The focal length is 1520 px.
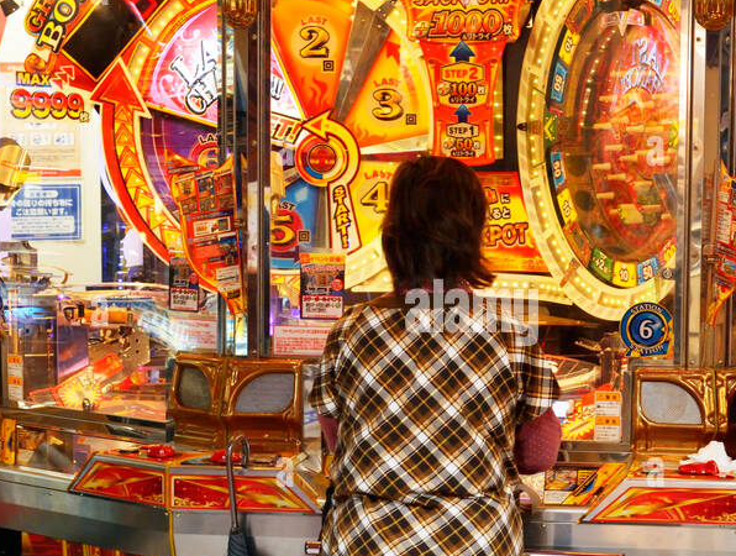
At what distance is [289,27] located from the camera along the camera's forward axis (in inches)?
158

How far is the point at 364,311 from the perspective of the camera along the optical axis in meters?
3.05

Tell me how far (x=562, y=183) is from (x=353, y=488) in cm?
130

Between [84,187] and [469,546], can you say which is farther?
[84,187]

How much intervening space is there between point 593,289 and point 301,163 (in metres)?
0.83

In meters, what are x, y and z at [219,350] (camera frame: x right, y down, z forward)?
(-0.39, 0.19, 4.07)

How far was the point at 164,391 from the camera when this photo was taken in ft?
13.7

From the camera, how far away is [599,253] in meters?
3.94

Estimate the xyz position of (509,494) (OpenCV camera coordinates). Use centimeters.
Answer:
(28, 43, 302)

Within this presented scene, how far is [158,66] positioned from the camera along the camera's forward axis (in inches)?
164

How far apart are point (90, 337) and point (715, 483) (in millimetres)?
1865

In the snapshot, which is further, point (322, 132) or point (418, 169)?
point (322, 132)

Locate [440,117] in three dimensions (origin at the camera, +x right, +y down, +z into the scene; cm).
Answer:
(19, -42, 404)

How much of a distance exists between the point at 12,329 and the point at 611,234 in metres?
1.76

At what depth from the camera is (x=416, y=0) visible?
4021mm

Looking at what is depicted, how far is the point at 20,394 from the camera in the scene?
14.7 ft

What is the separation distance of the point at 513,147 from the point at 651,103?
0.38 meters

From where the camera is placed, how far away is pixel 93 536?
3.66 meters

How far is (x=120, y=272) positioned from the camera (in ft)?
13.9

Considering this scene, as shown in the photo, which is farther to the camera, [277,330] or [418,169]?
[277,330]

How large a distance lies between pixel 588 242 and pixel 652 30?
22.1 inches
